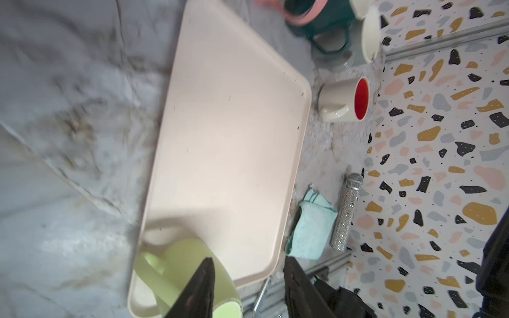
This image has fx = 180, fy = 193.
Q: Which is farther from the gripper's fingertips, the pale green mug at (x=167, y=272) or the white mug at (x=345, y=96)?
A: white mug
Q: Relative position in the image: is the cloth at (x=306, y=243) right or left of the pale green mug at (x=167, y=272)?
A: right
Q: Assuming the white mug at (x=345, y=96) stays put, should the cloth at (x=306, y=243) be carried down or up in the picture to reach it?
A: up
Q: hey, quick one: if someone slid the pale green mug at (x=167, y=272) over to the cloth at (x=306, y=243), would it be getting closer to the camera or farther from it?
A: farther
